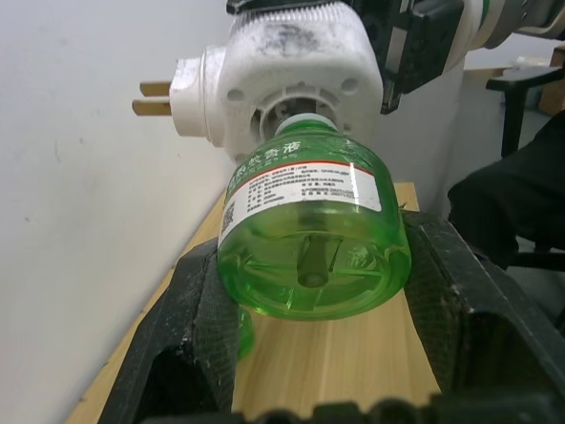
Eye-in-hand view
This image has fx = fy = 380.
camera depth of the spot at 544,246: 92 cm.
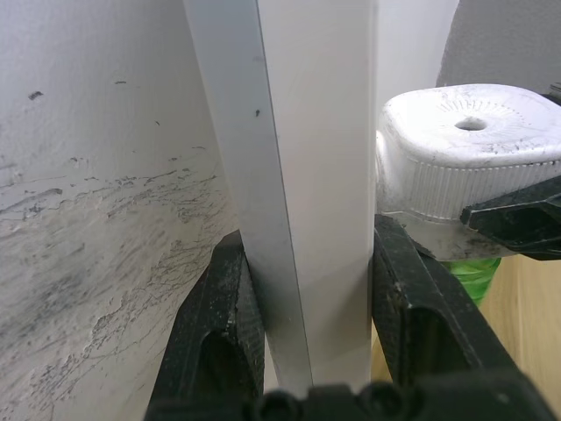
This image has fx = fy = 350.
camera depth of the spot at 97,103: 8 cm.
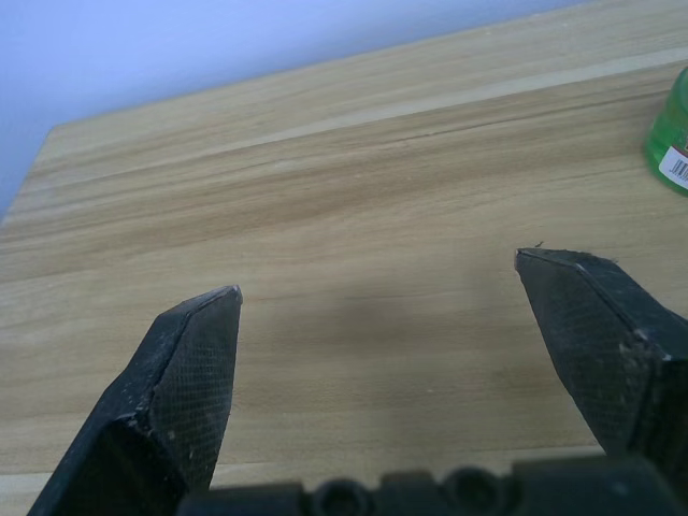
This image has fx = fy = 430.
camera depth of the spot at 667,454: 6 cm.
